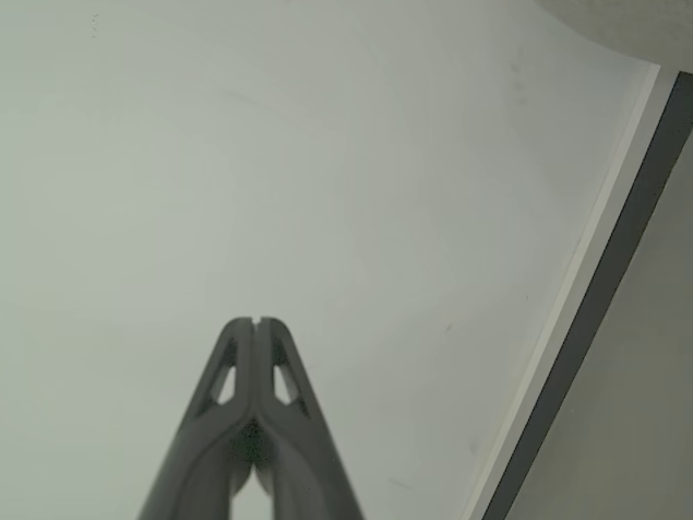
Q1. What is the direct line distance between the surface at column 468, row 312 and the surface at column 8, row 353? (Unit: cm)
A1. 56.0

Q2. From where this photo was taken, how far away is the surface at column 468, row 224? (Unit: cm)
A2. 61.7

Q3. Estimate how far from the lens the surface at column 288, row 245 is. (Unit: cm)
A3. 58.7

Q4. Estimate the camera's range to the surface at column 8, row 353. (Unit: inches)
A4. 22.6

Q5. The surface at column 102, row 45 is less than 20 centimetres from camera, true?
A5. No.

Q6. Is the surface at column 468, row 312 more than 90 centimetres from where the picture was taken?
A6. No.

